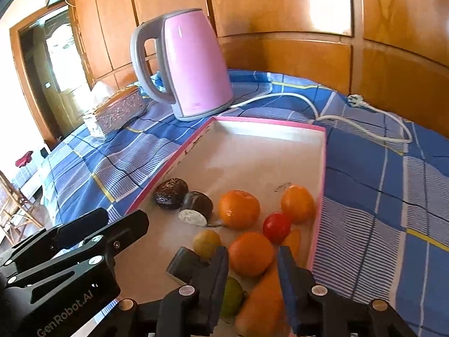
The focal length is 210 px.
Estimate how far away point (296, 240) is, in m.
0.167
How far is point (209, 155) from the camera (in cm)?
29.5
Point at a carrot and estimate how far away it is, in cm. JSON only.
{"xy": [259, 315], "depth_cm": 12.3}
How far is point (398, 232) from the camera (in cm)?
18.5
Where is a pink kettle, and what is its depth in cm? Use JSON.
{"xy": [192, 68], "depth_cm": 32.3}
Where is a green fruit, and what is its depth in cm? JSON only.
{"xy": [233, 294], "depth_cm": 13.8}
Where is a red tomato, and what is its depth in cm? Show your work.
Location: (276, 228)
Edge pixels: (266, 217), (286, 235)
Size in pixels = sqrt((286 - 266)**2 + (235 - 217)**2) = 27 px
Actual size ~ 2.4 cm
Depth = focal length * actual size / size in pixels = 210 * 2.4 / 27 = 18.7 cm
